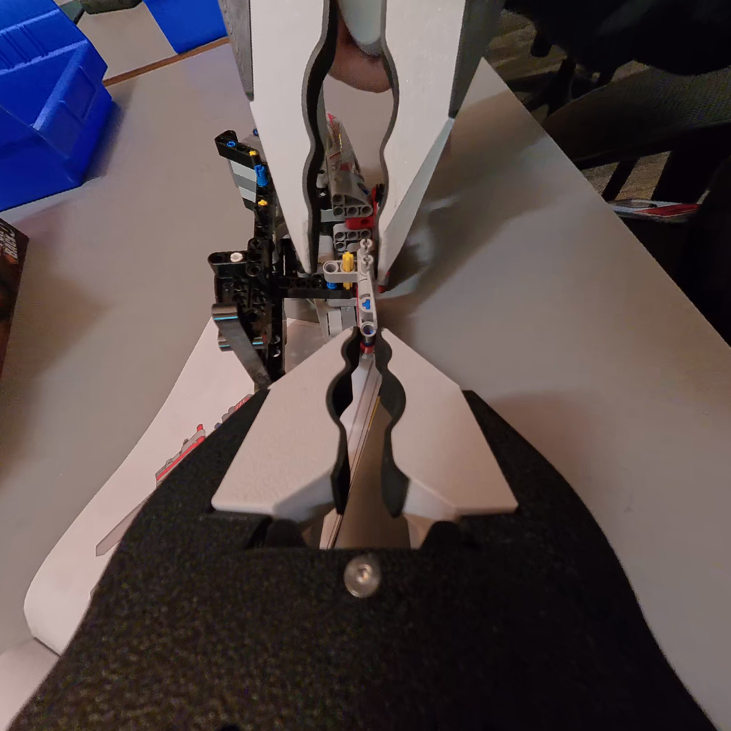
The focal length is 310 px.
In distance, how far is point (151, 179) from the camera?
30.7cm

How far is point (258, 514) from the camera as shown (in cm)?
6.3

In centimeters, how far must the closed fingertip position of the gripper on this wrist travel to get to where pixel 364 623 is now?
12.0

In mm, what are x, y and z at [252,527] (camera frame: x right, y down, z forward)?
(-22, 32, 60)

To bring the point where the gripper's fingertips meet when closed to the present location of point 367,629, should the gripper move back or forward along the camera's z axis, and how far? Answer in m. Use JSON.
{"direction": "back", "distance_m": 0.108}

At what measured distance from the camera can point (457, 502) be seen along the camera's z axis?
0.065 m

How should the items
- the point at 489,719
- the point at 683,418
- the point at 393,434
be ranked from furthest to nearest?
the point at 683,418
the point at 393,434
the point at 489,719

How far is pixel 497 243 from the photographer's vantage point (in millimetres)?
197

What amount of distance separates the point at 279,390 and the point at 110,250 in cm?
28.3

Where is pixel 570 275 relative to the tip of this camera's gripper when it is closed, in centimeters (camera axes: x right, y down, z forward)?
(11.9, -3.8, 2.5)

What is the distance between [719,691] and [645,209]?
340 millimetres

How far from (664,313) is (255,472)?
20.7cm

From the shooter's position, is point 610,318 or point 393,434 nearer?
point 393,434

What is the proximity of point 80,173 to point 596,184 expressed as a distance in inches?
55.08

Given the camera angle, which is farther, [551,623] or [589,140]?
[589,140]

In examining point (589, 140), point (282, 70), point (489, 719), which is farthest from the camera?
point (589, 140)

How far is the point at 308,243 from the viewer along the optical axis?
0.443ft

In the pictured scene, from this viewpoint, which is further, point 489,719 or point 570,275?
point 570,275

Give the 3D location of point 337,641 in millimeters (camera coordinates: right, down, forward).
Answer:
(-4, 39, 43)

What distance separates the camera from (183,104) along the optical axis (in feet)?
1.194

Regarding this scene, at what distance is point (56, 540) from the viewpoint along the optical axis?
16.7 cm

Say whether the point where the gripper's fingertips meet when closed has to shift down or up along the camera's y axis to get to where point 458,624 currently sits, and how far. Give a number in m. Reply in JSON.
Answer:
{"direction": "down", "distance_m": 0.052}

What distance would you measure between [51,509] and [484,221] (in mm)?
318

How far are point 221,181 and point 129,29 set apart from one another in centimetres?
54.0

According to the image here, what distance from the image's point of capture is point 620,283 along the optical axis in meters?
0.170

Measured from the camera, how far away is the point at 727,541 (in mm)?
118

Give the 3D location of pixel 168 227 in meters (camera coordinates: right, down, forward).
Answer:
(-0.173, -0.120, 0.268)
